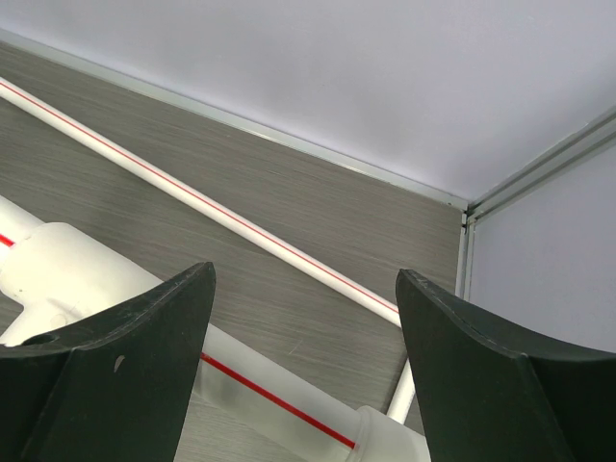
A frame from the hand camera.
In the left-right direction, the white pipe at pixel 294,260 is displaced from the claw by 2 centimeters to the left.
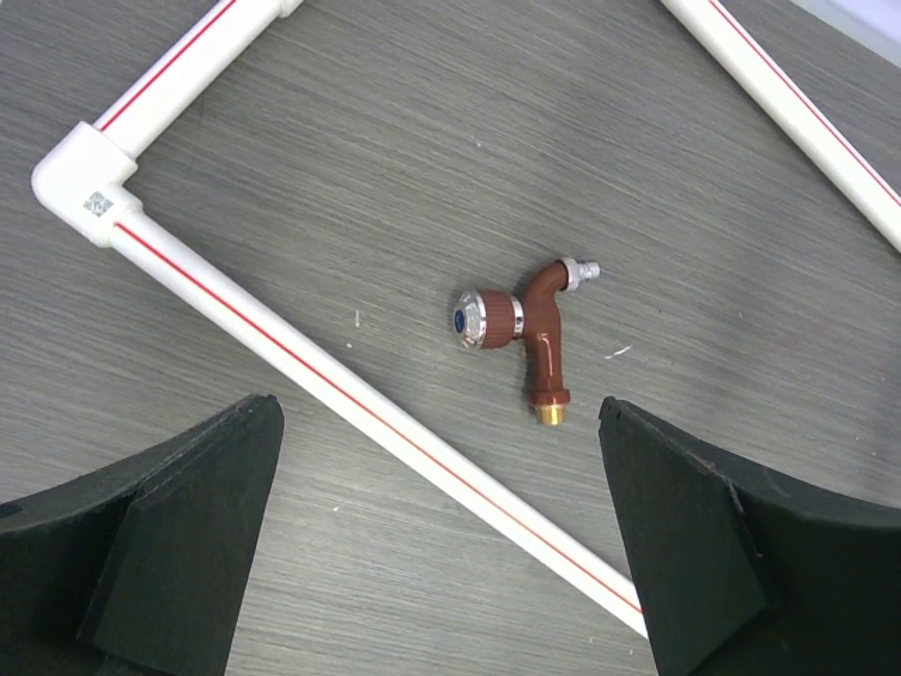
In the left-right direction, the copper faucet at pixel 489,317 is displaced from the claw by 3 centimeters to the right.
